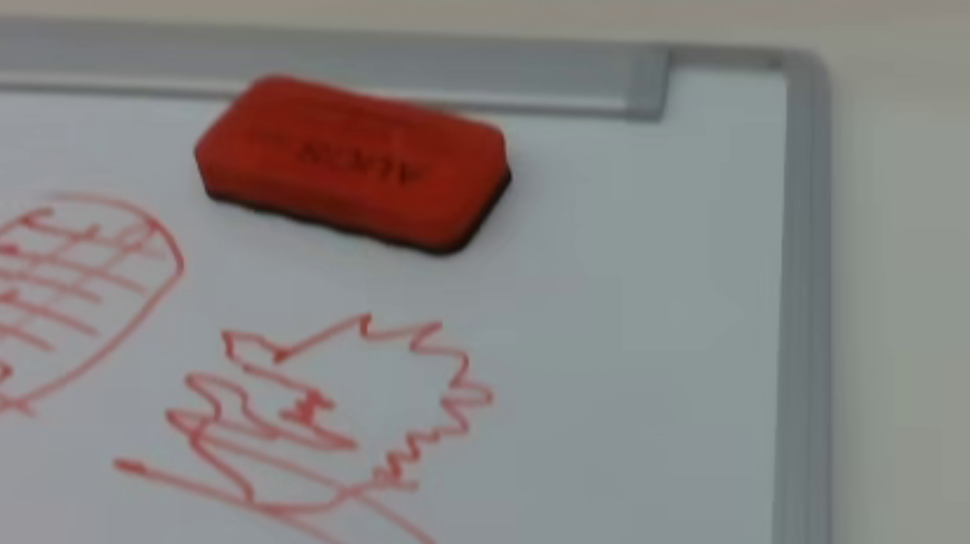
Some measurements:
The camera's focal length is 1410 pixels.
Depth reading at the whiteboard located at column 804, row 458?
About 44.2 centimetres
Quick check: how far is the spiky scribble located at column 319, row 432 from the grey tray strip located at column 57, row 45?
About 24.8 centimetres
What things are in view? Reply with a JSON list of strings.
["whiteboard", "eraser", "grey frame", "spiky drawing", "rounded drawing with crossed lines"]
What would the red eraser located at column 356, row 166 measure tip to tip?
About 11.0 centimetres
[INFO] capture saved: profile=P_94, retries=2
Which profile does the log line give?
P_94
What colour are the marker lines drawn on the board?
Red
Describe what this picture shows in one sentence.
A whiteboard with a grey frame has an eraser resting near its edge and marker drawings on its surface.
